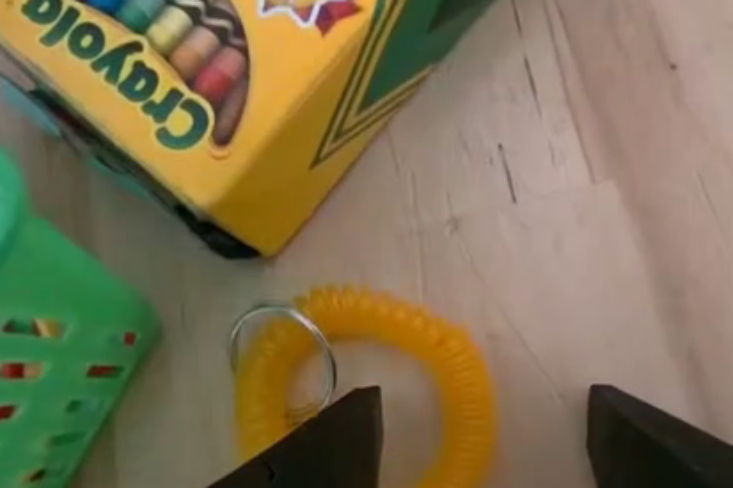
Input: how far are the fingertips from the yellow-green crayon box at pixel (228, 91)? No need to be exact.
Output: 74 mm in a straight line.
